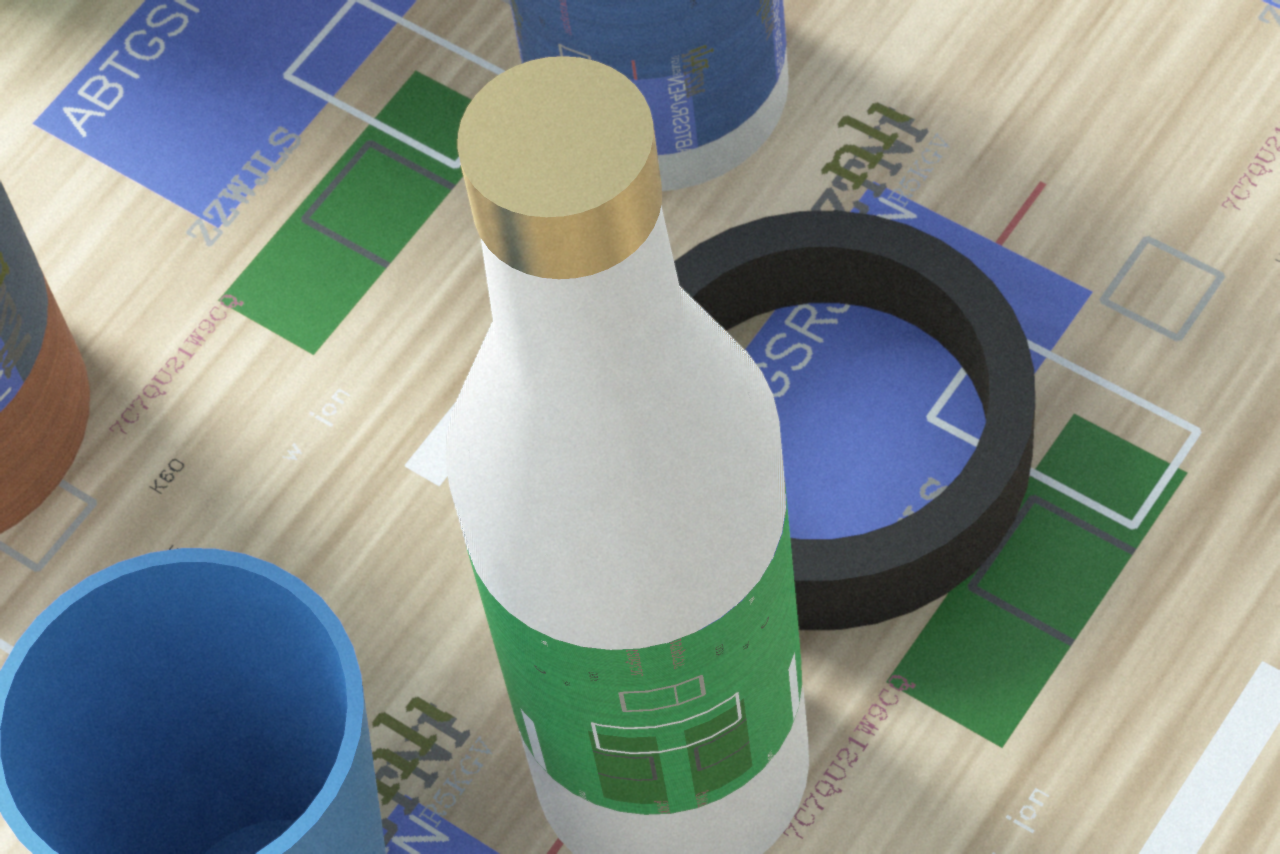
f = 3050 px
- From where the camera stands, is the spot at (x=26, y=600) or the spot at (x=691, y=438) closer?
[A] the spot at (x=691, y=438)
[B] the spot at (x=26, y=600)
- A
- Less than 70 cm from the camera: is that where the bottle at (x=621, y=490) is?
[A] Yes
[B] No
- A
- does the spot at (x=567, y=728) sit further than 20 cm away from the lens
[A] Yes
[B] No
- A
- Camera-to-spot at (x=675, y=804) range?
[A] 98.7 cm
[B] 60.8 cm
- B
